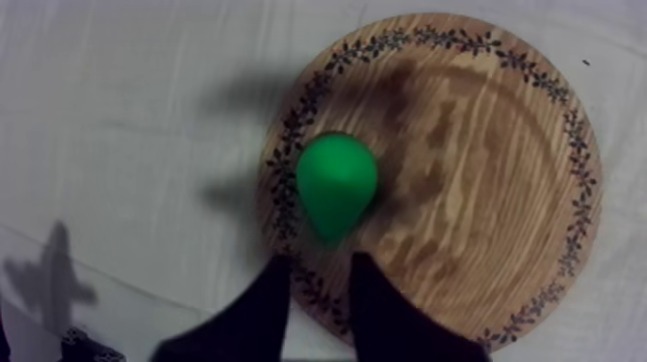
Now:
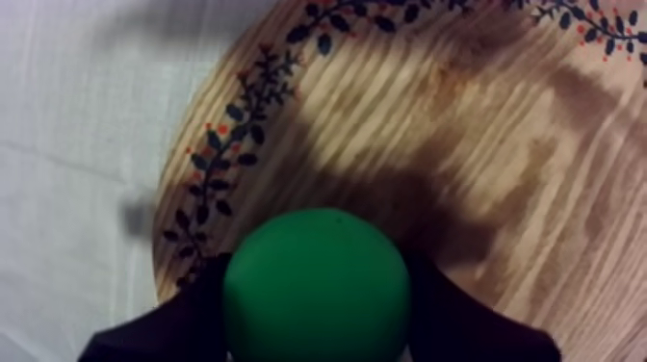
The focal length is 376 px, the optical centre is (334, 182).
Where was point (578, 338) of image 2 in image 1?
[504, 217]
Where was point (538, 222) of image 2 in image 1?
[453, 143]
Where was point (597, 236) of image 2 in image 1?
[493, 149]
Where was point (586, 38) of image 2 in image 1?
[461, 50]
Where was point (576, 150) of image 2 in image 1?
[466, 104]
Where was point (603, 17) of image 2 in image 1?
[469, 38]
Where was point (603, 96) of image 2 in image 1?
[476, 76]
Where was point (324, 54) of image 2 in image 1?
[340, 74]
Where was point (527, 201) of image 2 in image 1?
[444, 132]
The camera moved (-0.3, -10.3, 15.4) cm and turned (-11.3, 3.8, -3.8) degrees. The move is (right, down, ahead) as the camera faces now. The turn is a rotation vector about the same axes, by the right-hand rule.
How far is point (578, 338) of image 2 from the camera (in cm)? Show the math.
Same point in image 1: (504, 217)
Lens distortion: too large to triangulate
Depth by eye ≈ 15.5 cm
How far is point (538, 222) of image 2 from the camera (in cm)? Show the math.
Same point in image 1: (453, 143)
Lens distortion: too large to triangulate
Depth by eye ≈ 14.2 cm
